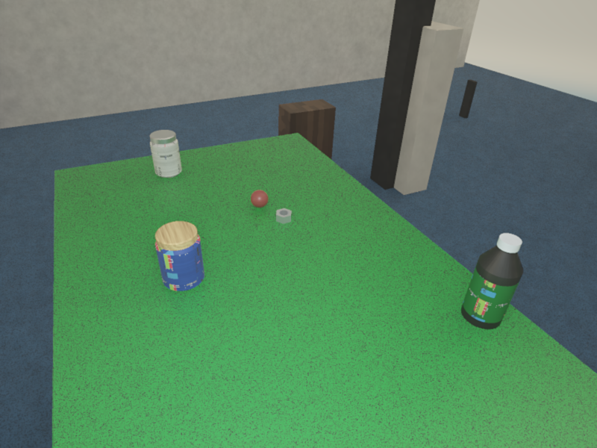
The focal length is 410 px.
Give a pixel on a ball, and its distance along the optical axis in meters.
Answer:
(259,198), 0.906 meters

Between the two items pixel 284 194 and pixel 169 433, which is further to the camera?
pixel 284 194

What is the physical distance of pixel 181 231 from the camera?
0.671 metres

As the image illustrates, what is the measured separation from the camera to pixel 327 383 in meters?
0.561

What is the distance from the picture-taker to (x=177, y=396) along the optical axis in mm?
538

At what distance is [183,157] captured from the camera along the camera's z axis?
1.136m

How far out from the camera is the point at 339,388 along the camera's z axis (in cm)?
55.5

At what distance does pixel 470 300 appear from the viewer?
646mm

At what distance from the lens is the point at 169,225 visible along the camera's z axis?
0.682m

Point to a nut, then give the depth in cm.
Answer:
(283, 216), 87.4 cm

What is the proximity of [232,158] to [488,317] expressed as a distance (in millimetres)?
769

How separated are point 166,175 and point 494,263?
772 mm

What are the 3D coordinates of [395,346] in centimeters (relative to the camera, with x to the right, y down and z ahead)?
(14.5, 18.5, 61.6)

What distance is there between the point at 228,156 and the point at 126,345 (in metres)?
0.664

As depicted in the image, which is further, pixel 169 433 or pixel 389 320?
pixel 389 320

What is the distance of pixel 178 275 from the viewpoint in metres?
0.673

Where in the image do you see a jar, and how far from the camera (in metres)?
[180, 255], 0.653 metres

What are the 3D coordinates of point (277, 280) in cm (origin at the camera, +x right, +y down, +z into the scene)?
(-3.7, 10.1, 73.1)

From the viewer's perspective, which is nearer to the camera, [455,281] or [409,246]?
[455,281]

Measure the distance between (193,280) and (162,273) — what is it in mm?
53
